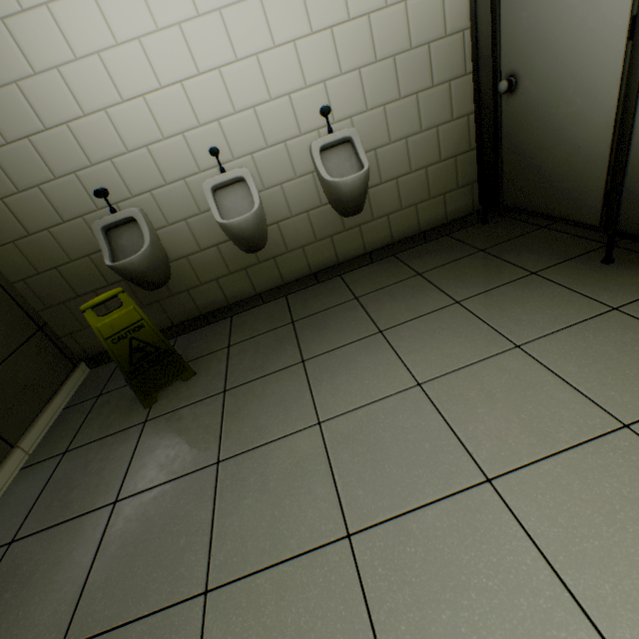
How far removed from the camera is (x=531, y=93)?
1871 mm

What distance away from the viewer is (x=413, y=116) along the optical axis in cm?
233

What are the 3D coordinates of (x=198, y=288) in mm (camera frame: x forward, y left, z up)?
(2607, 990, 257)

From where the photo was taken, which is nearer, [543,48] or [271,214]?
[543,48]

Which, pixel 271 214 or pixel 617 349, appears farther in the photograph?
pixel 271 214

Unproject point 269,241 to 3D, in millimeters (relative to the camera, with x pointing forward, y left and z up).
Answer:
(2543, 401, 624)

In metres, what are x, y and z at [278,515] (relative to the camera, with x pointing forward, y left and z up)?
(1.18, 0.15, -0.73)

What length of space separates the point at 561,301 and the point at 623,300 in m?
0.24

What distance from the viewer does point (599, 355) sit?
133cm

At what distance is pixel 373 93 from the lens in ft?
7.26

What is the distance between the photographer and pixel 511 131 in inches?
83.0

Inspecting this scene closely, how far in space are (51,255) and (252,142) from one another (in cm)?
164

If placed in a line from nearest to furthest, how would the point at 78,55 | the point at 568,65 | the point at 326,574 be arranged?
1. the point at 326,574
2. the point at 568,65
3. the point at 78,55

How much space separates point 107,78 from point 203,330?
1750mm

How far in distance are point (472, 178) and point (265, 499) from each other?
2.75m

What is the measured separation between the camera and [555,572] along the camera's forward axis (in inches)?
32.9

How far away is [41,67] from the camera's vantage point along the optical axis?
6.02 feet

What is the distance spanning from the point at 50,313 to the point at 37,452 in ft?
3.49

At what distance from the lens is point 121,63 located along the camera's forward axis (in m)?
1.89

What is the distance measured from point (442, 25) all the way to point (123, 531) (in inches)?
132

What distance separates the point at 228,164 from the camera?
2.24 m

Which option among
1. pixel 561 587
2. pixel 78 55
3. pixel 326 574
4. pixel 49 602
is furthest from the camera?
pixel 78 55

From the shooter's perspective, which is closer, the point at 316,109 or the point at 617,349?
the point at 617,349
